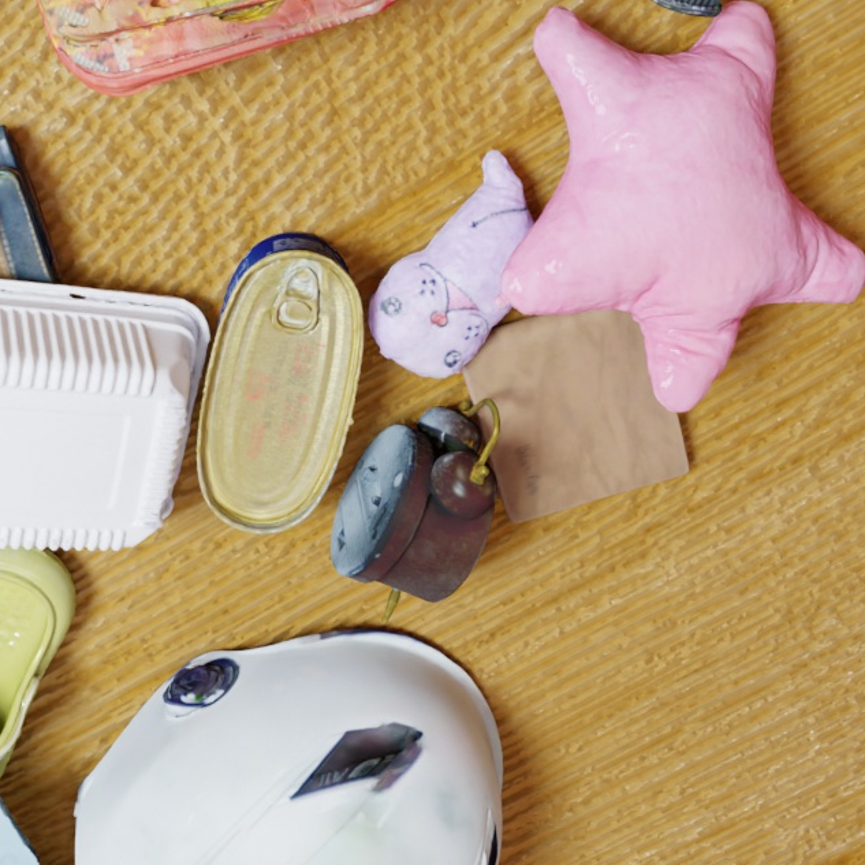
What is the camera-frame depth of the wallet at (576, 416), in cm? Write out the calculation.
Edges: (527, 317), (586, 503)
Actual span parallel to the image plane ≈ 10.2 cm
Span in pixels = √((586 - 527)² + (503 - 317)²) = 195 px
Focal length ≈ 1250 px
Depth = focal length × actual span / span in pixels = 1250 × 10.2 / 195 = 65.4 cm
